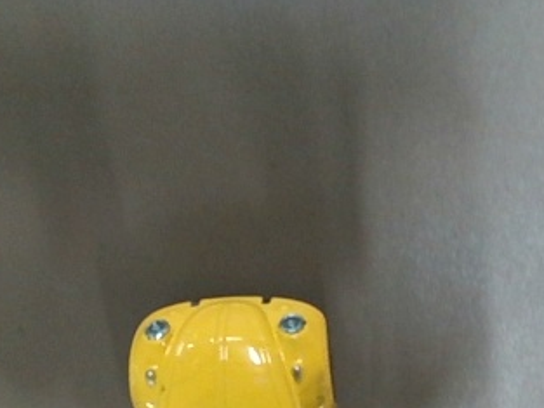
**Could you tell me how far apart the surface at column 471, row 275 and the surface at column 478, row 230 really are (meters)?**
0.011 meters

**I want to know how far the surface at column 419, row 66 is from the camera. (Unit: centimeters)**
15.4 centimeters

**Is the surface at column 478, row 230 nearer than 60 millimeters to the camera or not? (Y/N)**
N

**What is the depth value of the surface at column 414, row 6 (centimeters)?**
15.2 centimeters

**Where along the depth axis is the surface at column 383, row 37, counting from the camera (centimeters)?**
15.4 centimeters

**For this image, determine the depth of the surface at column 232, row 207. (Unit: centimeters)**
16.1 centimeters

